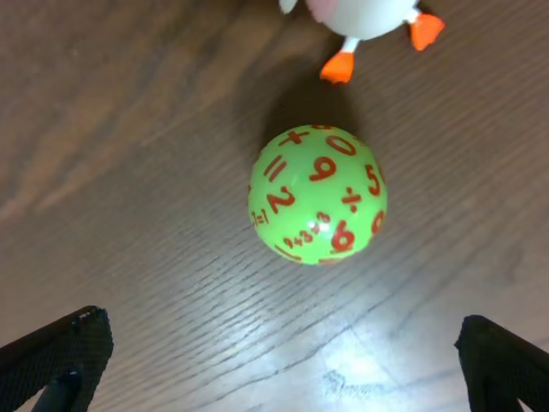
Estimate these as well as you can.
I need the approach-axis distance from the fingertips to the green ball. I need it in m. No need to be exact.
about 0.07 m

Is the green ball to the gripper's left or to its right?
right

